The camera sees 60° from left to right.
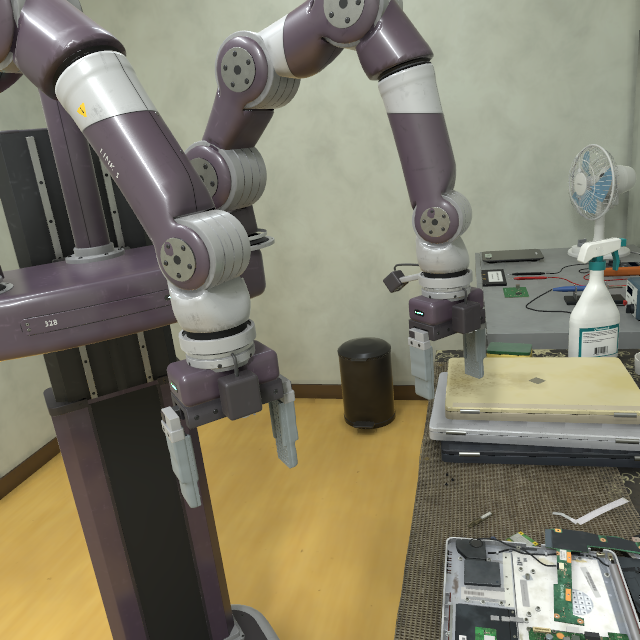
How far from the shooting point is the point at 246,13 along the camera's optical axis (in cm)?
242.0

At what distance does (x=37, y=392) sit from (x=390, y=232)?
5.870 feet

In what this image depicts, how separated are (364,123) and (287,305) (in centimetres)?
94.9

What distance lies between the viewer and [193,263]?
453mm

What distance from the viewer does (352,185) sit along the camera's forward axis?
2.546 metres

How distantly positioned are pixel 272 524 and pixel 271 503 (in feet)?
0.409

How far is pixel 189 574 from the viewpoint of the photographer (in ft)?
3.760

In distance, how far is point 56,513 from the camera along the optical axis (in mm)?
2198

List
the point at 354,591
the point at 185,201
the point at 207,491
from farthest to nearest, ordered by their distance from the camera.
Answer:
the point at 354,591, the point at 207,491, the point at 185,201

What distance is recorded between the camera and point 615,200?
2.010 metres

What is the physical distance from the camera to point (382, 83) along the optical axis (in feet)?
2.172

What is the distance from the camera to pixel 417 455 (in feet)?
7.624

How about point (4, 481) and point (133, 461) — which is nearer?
point (133, 461)

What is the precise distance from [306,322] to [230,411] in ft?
7.681

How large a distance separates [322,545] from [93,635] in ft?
2.395

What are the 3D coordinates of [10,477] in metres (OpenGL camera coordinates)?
(-1.330, -0.677, -2.382)

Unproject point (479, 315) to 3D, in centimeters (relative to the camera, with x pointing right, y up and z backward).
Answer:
(20.5, 0.6, -71.4)

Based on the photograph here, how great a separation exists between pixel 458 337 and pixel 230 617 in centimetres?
175.5

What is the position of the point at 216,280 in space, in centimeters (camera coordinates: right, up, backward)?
(-8.7, 3.3, -46.7)

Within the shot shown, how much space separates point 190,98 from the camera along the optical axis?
102.42 inches

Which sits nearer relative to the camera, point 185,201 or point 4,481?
point 185,201

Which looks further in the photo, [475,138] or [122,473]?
[475,138]

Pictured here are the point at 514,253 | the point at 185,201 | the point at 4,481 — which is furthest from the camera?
the point at 4,481
